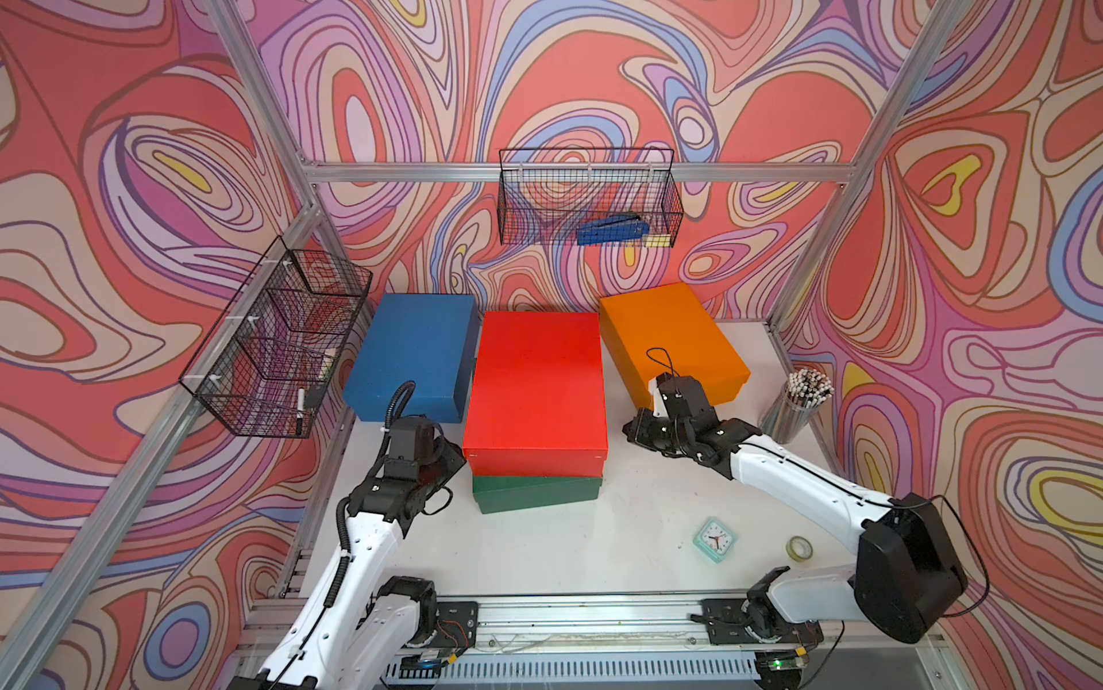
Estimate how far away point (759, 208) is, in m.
1.008
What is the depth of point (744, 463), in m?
0.569
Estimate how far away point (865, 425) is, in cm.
91.0
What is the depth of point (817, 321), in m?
1.081
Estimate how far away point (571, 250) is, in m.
1.100
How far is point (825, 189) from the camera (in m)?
0.956
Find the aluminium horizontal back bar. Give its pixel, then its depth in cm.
(832, 173), 91.7 cm
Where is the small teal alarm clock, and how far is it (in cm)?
(712, 539), 82.5 cm
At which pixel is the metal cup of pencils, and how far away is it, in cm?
(806, 389), 85.5 cm
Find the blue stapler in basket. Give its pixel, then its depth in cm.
(623, 226), 87.8 cm
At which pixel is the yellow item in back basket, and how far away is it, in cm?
(652, 240), 85.9 cm
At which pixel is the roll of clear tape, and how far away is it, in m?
(798, 549), 0.831 m
